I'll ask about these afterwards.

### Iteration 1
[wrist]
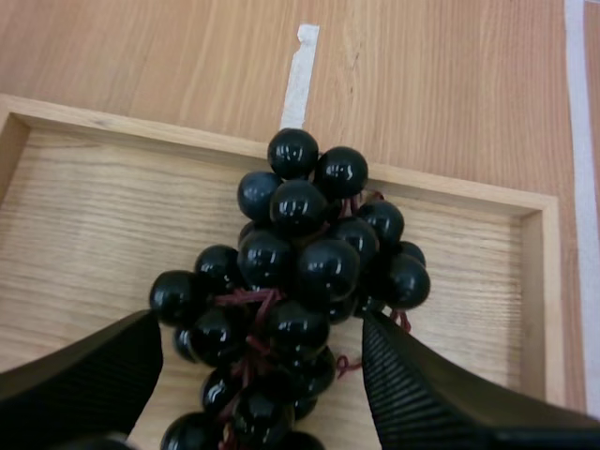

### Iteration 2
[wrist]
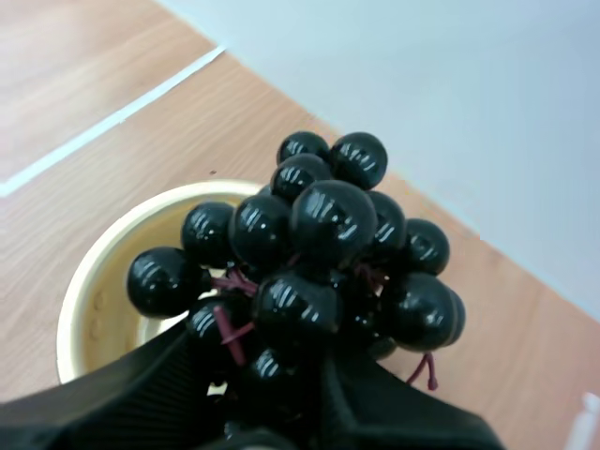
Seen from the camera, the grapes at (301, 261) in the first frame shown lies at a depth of 115 millimetres.
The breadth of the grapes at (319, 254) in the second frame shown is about 23 millimetres.
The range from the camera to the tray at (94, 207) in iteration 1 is 166 millimetres.
